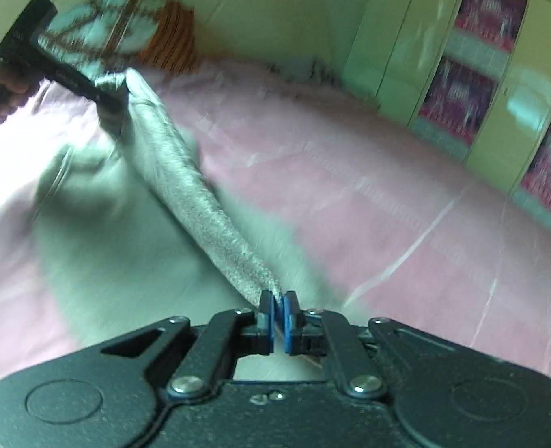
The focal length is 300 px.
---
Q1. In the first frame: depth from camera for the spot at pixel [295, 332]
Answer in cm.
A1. 9.9 cm

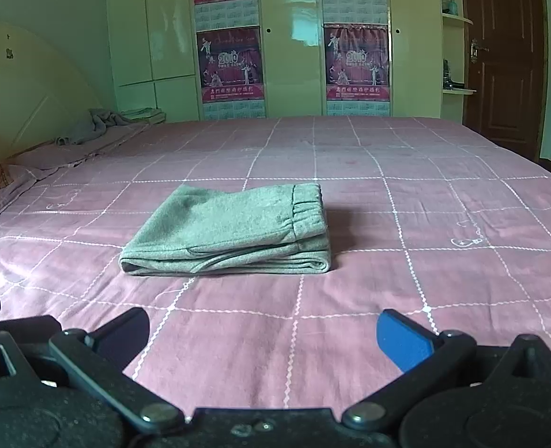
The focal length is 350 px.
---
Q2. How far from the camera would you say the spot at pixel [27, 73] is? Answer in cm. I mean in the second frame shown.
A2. 122.7 cm

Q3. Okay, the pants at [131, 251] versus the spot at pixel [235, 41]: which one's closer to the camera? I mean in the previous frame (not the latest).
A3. The pants at [131, 251]

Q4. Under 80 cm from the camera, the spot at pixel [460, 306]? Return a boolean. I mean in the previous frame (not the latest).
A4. True

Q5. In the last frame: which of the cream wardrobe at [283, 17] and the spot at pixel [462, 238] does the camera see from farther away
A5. The cream wardrobe at [283, 17]

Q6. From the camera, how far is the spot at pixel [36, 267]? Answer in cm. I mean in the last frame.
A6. 47.4 cm

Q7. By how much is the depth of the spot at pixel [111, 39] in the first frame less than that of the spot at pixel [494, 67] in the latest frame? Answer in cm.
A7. 129.5 cm

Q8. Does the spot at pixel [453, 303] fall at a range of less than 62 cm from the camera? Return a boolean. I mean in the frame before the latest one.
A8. True

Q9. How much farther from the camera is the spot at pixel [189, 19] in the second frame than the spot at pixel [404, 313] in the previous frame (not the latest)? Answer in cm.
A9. 146.0 cm

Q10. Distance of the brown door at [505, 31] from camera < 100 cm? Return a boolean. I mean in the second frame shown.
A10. False

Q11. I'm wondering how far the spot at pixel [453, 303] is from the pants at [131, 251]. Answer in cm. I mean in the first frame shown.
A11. 43.8 cm

